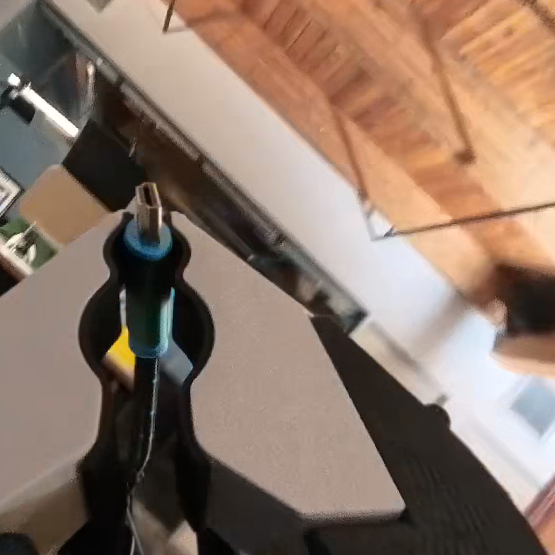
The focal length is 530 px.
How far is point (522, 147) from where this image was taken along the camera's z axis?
3.50 metres

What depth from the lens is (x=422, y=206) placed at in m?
4.72

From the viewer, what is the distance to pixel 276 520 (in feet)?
0.22

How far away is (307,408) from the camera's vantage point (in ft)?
0.27

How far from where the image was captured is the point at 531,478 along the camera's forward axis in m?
5.07

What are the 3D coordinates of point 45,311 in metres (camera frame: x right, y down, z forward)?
(-0.043, 0.006, 0.090)

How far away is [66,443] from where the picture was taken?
6.8 cm

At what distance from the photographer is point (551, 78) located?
10.368 feet

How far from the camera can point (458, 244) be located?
4806mm

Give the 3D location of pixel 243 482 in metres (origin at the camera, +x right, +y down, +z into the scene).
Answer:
(-0.005, 0.027, 0.069)

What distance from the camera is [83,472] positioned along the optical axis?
6.6cm

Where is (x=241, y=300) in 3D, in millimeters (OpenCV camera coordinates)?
(-8, 4, 101)
